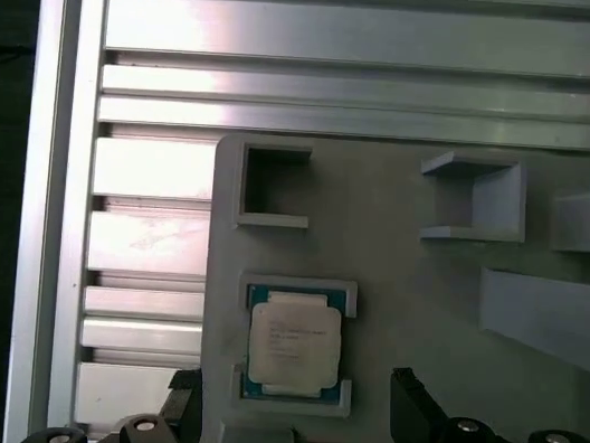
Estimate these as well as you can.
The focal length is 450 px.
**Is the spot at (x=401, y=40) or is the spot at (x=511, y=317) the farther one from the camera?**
the spot at (x=401, y=40)

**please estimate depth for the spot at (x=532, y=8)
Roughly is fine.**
25 centimeters

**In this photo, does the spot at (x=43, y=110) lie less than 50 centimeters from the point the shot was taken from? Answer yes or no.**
yes

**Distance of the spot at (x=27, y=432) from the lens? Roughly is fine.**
22 centimeters

